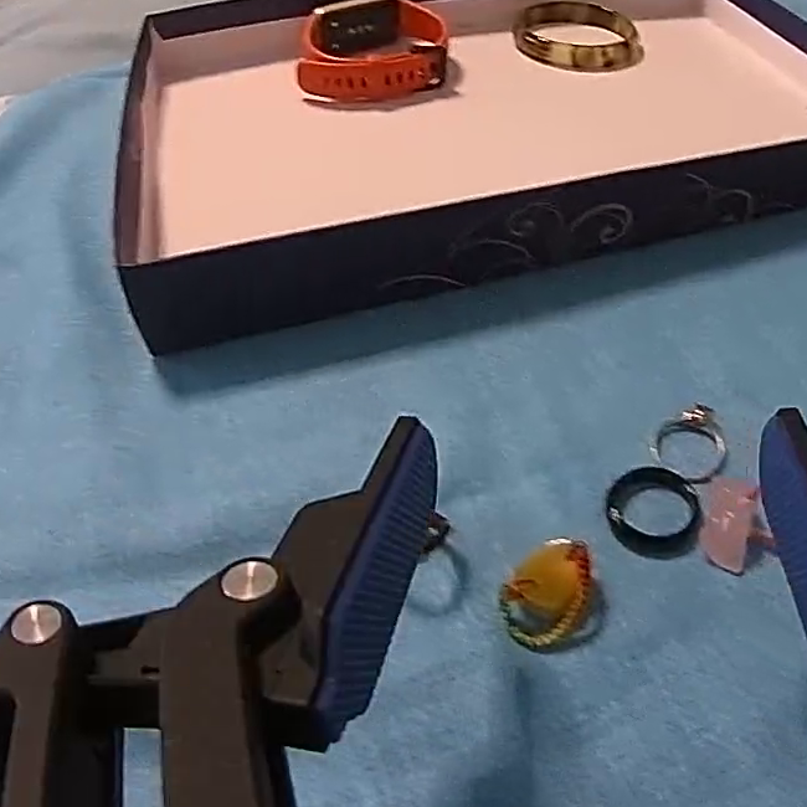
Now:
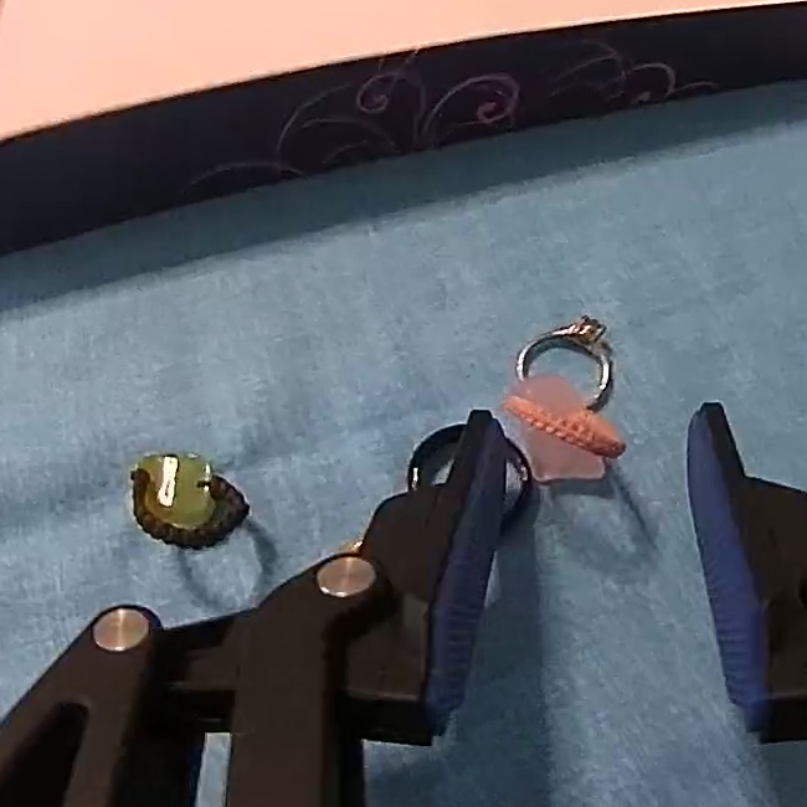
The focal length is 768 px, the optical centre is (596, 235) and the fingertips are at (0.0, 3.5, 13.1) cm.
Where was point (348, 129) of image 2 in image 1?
[501, 249]
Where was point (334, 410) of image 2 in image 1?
[508, 461]
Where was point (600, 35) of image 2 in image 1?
[694, 169]
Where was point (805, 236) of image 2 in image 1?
out of view
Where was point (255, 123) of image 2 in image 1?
[427, 244]
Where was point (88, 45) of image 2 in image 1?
[253, 176]
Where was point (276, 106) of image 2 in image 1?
[443, 230]
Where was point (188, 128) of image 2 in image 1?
[368, 247]
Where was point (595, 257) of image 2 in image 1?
[705, 345]
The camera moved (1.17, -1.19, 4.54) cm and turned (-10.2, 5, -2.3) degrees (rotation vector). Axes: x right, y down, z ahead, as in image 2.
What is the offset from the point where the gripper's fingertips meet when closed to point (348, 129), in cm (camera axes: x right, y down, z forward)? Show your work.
Same point in image 1: (501, 249)
Lens distortion: too large to triangulate
Depth by eye ≈ 17.0 cm
Right of the camera ≈ -5.7 cm
Down from the camera ≈ -2.4 cm
From the fingertips = (right, down, depth) − fingertips = (-5.7, -2.4, 17.0) − (0.0, 3.5, 13.1) = (-5.7, -5.9, 3.9) cm
Would closing now pinch that exact spot? no
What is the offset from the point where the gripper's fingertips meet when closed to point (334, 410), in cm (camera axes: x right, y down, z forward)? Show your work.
Same point in image 1: (508, 461)
Lens distortion: too large to triangulate
Depth by eye ≈ 13.7 cm
Right of the camera ≈ -5.0 cm
Down from the camera ≈ 3.3 cm
From the fingertips = (right, down, depth) − fingertips = (-5.0, 3.3, 13.7) − (0.0, 3.5, 13.1) = (-5.0, -0.2, 0.6) cm
Would closing now pinch that exact spot? maybe
